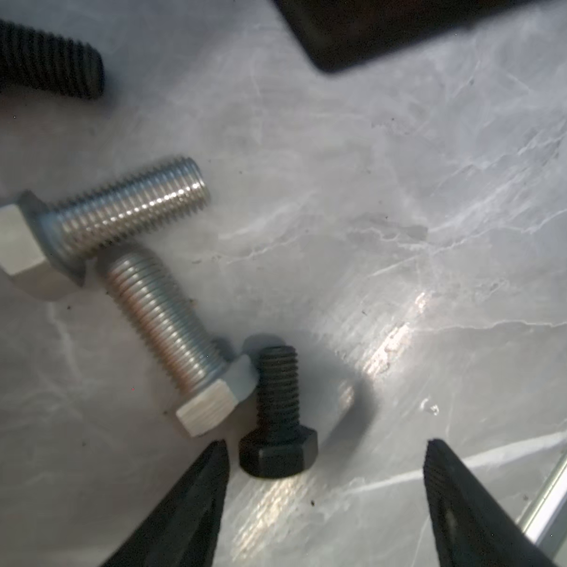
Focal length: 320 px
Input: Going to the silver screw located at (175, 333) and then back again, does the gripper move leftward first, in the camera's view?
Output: yes
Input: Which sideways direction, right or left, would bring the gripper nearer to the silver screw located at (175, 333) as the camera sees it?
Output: left
